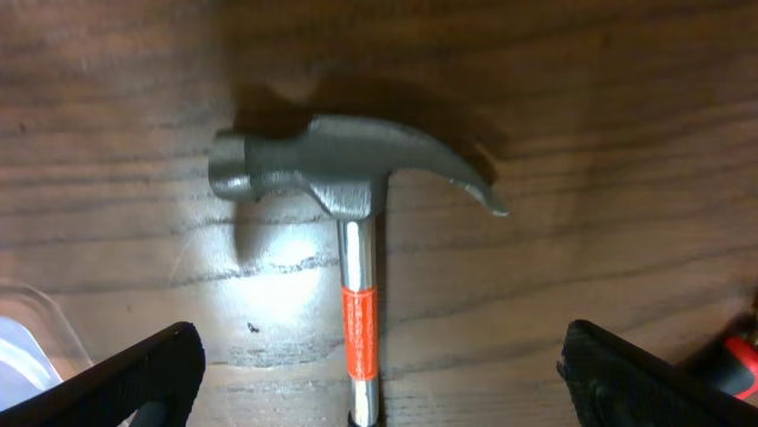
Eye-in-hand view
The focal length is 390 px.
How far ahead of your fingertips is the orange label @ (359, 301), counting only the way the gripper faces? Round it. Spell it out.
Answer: one centimetre
